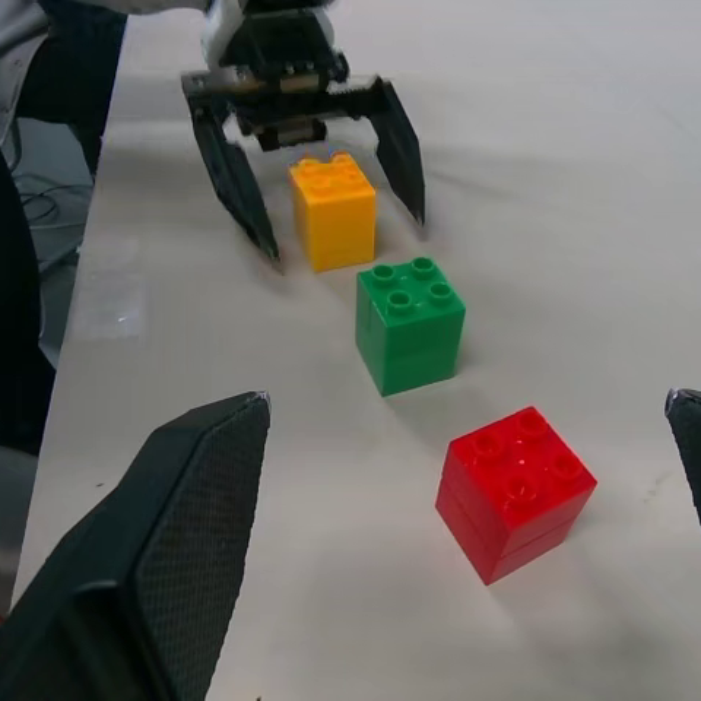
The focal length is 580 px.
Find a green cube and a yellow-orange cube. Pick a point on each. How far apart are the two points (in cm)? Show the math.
Green cube: pixel (411, 313), depth: about 19.3 cm
Yellow-orange cube: pixel (336, 197), depth: about 23.5 cm
Offset in the image plane: about 5.8 cm
Depth offset = 23.5 - 19.3 = 4.2 cm
Total distance = sqrt(offset in the image plane^2 + depth offset^2) = sqrt(5.8^2 + 4.2^2) = 7.2 cm
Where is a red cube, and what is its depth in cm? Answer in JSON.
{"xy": [514, 489], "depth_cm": 14.8}
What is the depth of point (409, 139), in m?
0.276
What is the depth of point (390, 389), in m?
0.213
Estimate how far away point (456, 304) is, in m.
0.198
